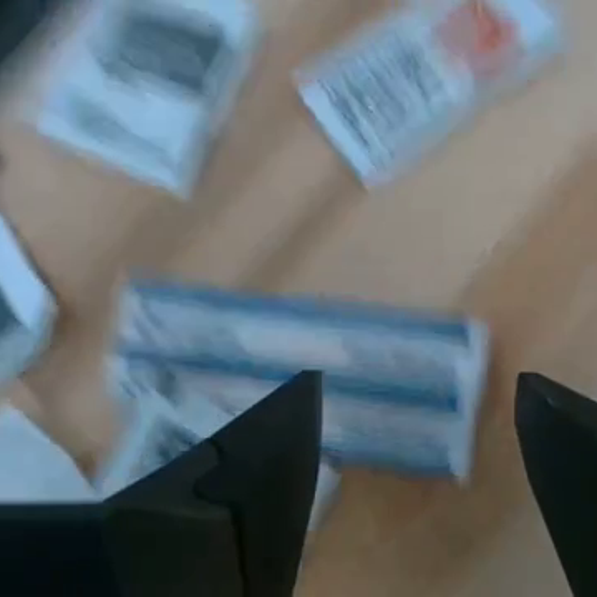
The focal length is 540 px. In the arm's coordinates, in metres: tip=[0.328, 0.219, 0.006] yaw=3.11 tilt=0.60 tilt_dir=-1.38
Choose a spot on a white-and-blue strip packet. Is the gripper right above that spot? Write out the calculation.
White-and-blue strip packet: pixel (372, 352)
Going straight down, the gripper lands at: (425, 395)
Error right in the image ≈ -0.012 m
Error up in the image ≈ 0.010 m
Image right, in the arm's axes = (cos(yaw), sin(yaw)) = (cos(3.11), sin(3.11)) = (-1.000, 0.032)
Image up, in the arm's axes = (-sin(yaw), cos(yaw)) = (-0.032, -1.000)
Move = error right × image right + error up × image up = -0.012 × (-1.000, 0.032) + 0.010 × (-0.032, -1.000) = (0.012, -0.010) m
Goal = tip + move = (0.328, 0.219) + (0.012, -0.010) = (0.340, 0.209) m
Length of the move = √(0.012² + (-0.010)²) = 0.016 m
Lined up (within 0.02 m)? 0.016 < 0.02, so yes
